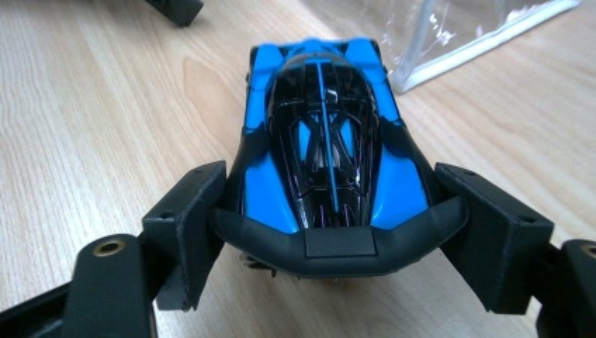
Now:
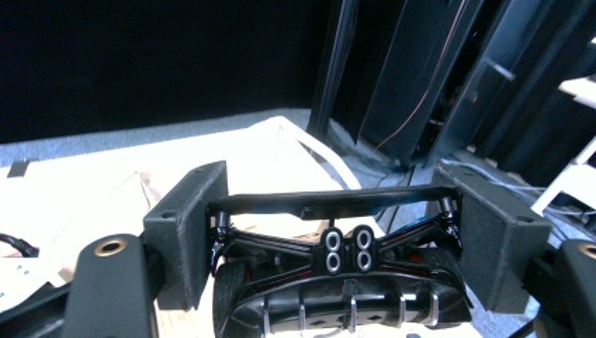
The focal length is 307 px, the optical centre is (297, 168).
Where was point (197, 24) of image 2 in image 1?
out of view
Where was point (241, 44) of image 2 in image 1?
out of view
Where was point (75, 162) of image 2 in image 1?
out of view
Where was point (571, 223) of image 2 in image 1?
out of view
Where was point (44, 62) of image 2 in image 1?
out of view
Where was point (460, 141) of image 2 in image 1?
out of view
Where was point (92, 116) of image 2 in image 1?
out of view
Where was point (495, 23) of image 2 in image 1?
out of view
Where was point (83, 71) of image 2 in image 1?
out of view
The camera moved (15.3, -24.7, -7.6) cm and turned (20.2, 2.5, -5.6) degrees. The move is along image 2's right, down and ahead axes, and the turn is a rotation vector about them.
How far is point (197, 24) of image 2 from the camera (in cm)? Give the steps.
Match in image 1: out of view, so can't triangulate
Estimated depth ≈ 127.9 cm
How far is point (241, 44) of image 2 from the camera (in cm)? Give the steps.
Match in image 1: out of view, so can't triangulate
Estimated depth ≈ 144.5 cm
